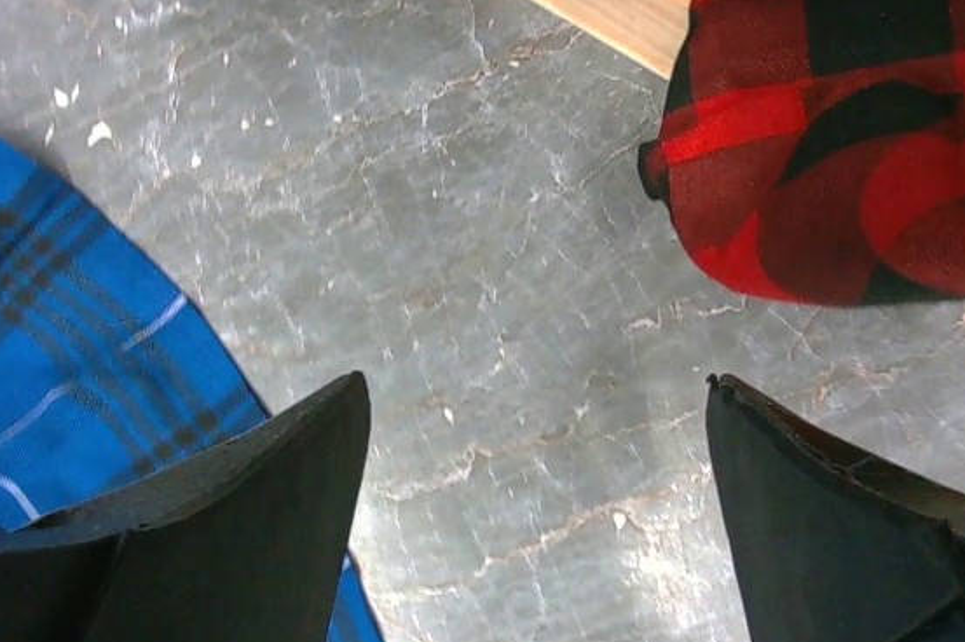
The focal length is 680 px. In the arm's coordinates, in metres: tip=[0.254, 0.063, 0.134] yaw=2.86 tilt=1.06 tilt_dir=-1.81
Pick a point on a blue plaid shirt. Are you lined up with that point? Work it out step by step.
Blue plaid shirt: pixel (112, 381)
Spot straight below the gripper: (559, 416)
Gap right in the picture ≈ -0.180 m
Gap up in the picture ≈ 0.014 m
Picture right, in the arm's axes = (cos(yaw), sin(yaw)) = (cos(2.86), sin(2.86)) = (-0.961, 0.278)
Picture up, in the arm's axes = (-sin(yaw), cos(yaw)) = (-0.278, -0.961)
Move = gap right × picture right + gap up × picture up = -0.180 × (-0.961, 0.278) + 0.014 × (-0.278, -0.961) = (0.169, -0.063) m
Goal = tip + move = (0.254, 0.063) + (0.169, -0.063) = (0.423, 0.000) m
Length of the move = √(0.169² + (-0.063)²) = 0.180 m
Lined up (within 0.02 m)? 0.180 ≥ 0.02, so no
